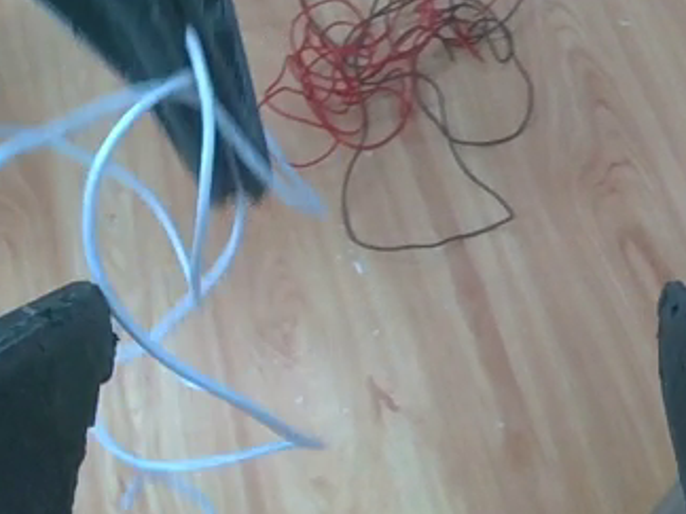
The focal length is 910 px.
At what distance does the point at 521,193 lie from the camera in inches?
20.05

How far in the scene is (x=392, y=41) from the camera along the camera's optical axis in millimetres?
556

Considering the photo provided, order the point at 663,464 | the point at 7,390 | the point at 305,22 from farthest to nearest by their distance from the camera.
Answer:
the point at 305,22
the point at 663,464
the point at 7,390

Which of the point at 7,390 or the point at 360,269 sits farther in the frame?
the point at 360,269

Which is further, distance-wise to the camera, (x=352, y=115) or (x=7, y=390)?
(x=352, y=115)

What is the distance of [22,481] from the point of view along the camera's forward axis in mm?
122

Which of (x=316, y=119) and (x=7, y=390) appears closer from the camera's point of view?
(x=7, y=390)

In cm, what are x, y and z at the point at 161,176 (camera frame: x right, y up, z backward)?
(-10.7, 4.9, -55.2)

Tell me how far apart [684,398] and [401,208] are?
391 millimetres

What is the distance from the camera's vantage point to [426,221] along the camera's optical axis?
51.4cm

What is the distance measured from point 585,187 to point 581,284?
0.057 m

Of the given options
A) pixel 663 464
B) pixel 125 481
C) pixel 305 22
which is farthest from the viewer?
pixel 305 22

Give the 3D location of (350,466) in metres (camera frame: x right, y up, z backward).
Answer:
(0.005, -0.108, -0.478)

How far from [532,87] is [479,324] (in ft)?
0.486

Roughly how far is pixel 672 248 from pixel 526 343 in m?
0.096

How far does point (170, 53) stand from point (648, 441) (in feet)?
1.220

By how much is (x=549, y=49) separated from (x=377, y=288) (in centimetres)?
18.0

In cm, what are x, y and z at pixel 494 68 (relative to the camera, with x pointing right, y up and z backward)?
(9.2, 11.4, -53.8)

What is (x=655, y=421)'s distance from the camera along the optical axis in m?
0.458

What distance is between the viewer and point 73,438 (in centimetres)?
13.8

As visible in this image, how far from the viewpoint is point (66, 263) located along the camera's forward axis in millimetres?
544

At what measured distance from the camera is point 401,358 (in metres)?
0.492

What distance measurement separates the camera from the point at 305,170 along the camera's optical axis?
538 millimetres
